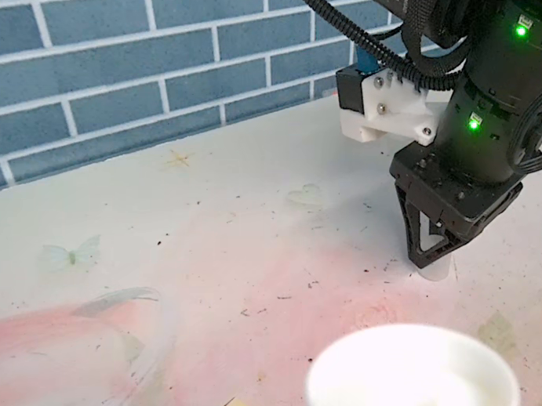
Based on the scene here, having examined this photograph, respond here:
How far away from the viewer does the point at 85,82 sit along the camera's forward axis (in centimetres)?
56.7

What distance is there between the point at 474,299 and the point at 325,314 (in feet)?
0.388

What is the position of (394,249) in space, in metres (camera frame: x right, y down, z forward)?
(0.108, 0.039, 0.441)

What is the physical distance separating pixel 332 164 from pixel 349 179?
0.095 feet

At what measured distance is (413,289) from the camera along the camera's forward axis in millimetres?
402

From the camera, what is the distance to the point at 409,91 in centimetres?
35.9

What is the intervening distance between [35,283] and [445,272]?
310 millimetres

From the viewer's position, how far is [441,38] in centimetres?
29.3

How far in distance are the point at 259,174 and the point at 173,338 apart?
0.197 m

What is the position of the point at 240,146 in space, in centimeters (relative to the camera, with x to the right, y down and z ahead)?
(-2.5, -5.2, 58.0)

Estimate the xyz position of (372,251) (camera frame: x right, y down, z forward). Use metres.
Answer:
(0.089, 0.041, 0.440)

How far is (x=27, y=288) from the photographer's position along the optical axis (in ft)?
1.425

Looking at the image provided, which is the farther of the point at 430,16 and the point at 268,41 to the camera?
the point at 268,41

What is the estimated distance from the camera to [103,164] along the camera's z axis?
0.559 meters

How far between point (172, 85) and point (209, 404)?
36.0 centimetres

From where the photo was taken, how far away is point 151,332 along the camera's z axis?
1.284 ft

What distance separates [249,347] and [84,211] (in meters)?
0.210

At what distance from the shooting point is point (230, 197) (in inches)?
20.12

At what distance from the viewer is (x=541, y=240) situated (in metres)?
0.438
